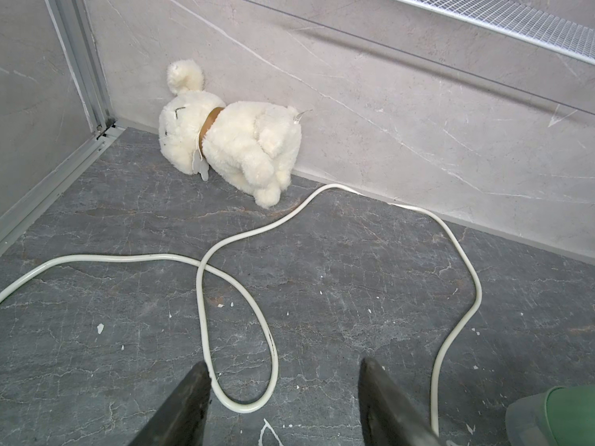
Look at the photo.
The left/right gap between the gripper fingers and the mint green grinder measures 27.8 centimetres right.
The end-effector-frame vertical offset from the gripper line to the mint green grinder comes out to 18.0 centimetres down.
